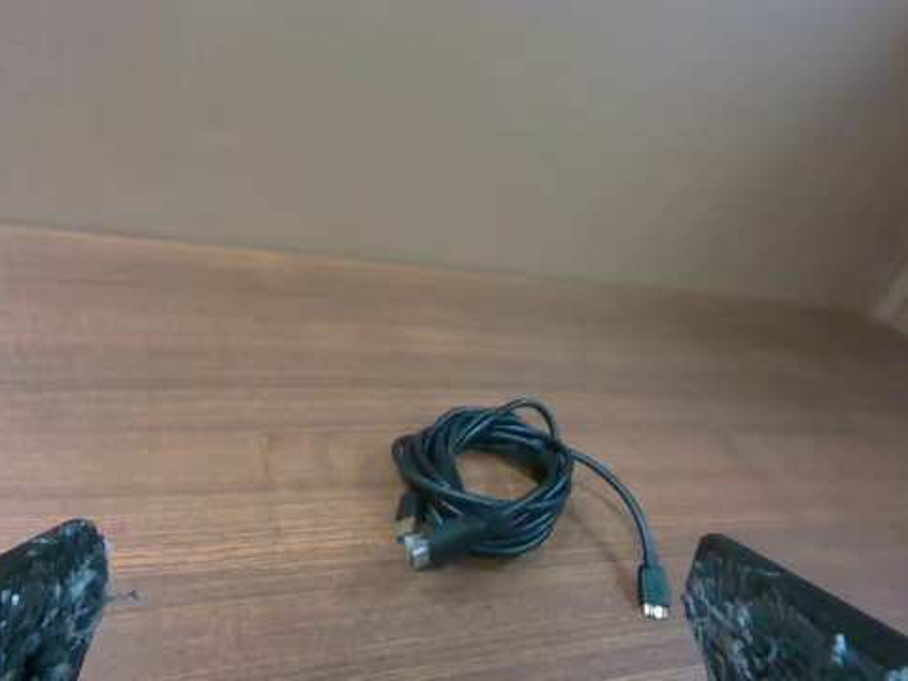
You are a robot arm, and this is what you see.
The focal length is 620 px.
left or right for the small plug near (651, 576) For the small plug near (651, 576), it's right.
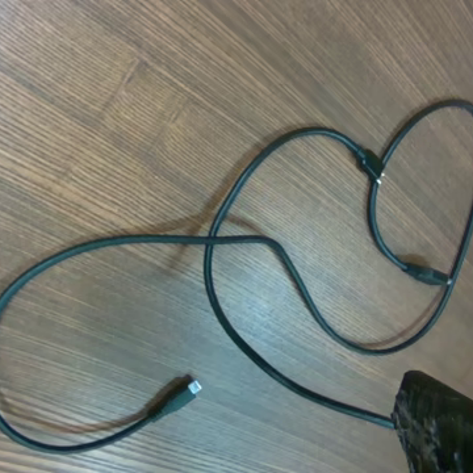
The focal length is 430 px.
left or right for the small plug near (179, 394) For the small plug near (179, 394), it's left.
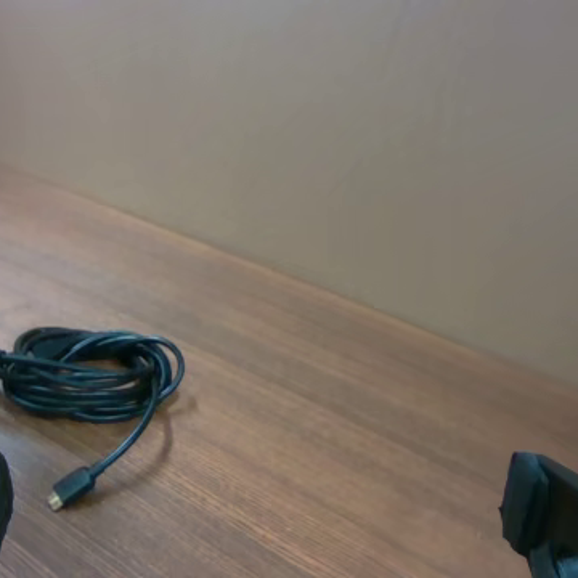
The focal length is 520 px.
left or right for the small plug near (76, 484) For the small plug near (76, 484), it's left.
